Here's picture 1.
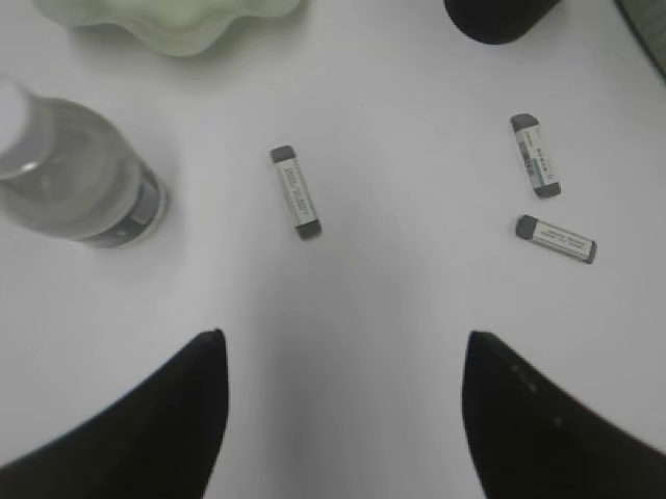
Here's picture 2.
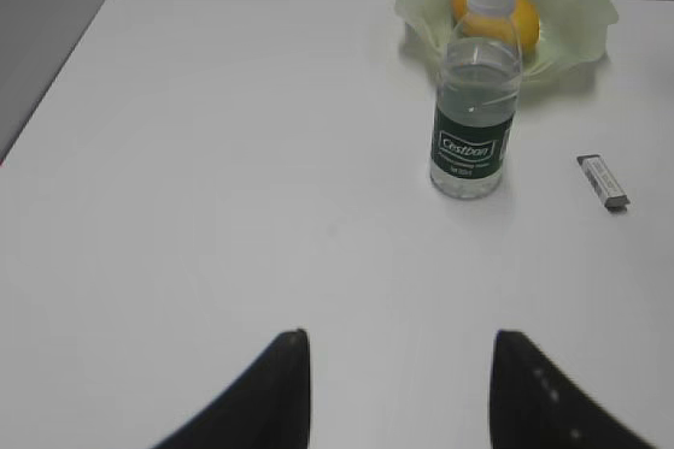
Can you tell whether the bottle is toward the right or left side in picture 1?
Left.
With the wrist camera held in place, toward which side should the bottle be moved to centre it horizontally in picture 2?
Left.
